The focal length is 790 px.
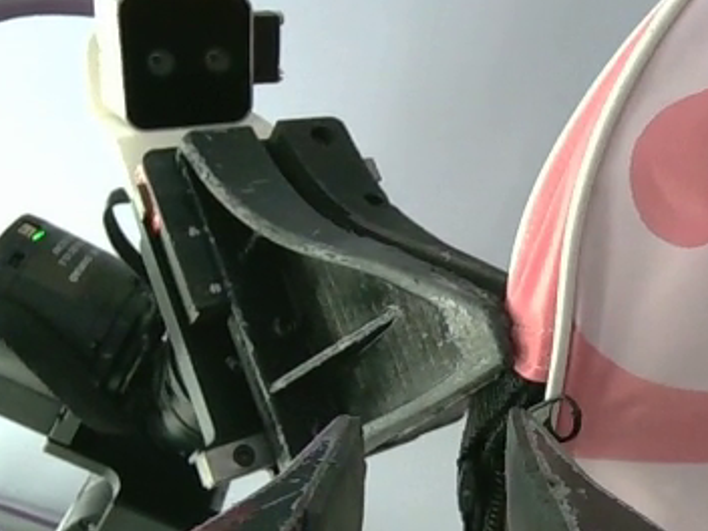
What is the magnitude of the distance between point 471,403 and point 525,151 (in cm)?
39.7

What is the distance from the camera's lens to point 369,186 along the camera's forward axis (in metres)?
0.226

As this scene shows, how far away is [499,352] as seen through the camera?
0.494ft

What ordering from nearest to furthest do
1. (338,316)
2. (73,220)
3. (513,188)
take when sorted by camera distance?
(338,316) < (513,188) < (73,220)

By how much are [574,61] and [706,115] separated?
37.9 cm

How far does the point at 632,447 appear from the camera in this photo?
14.5cm

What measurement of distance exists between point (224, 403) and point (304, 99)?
0.354 m

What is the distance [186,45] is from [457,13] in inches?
10.93

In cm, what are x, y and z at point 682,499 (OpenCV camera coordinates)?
(6.3, 4.5, 14.3)

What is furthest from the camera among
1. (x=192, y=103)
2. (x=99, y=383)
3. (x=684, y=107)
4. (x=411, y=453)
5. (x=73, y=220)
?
(x=411, y=453)

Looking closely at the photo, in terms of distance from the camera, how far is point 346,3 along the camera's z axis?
1.631 feet

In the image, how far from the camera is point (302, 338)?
211mm

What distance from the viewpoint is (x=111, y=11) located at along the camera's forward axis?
0.243 meters

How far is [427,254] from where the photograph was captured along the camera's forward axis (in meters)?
0.183

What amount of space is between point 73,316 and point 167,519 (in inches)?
3.42

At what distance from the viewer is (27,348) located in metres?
0.282

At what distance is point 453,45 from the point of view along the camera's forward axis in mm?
502

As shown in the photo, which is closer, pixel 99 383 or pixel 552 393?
pixel 552 393

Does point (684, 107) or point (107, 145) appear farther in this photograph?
point (107, 145)

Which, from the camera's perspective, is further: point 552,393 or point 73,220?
point 73,220

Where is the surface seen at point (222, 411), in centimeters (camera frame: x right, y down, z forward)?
(-3.4, 3.9, 21.3)

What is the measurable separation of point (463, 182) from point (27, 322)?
34.0cm

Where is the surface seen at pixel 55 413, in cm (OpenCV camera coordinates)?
(-11.1, 5.6, 30.9)
